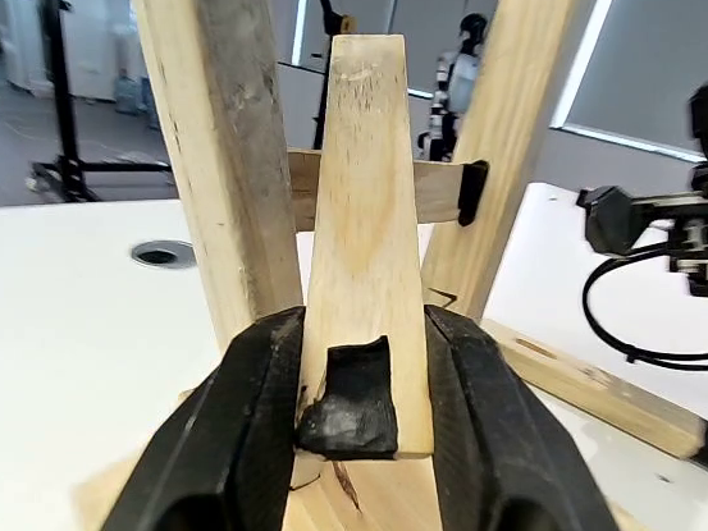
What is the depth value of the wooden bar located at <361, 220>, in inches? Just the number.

4.2

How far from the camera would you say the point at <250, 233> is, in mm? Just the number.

108

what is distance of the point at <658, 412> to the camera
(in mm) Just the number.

252

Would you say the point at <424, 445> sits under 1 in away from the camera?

No

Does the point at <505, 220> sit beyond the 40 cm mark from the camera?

No

